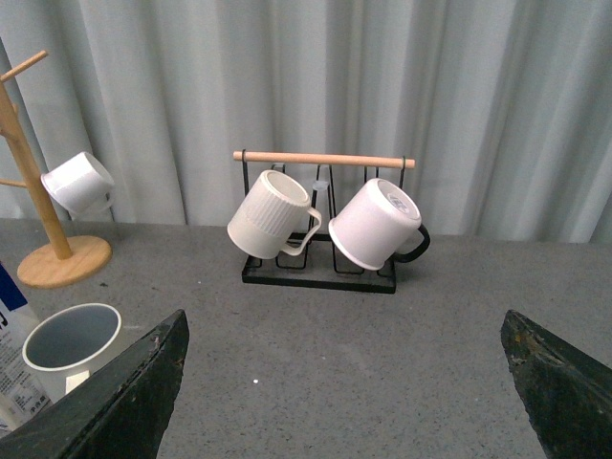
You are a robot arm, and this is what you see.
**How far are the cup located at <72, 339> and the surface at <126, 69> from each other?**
About 39.9 centimetres.

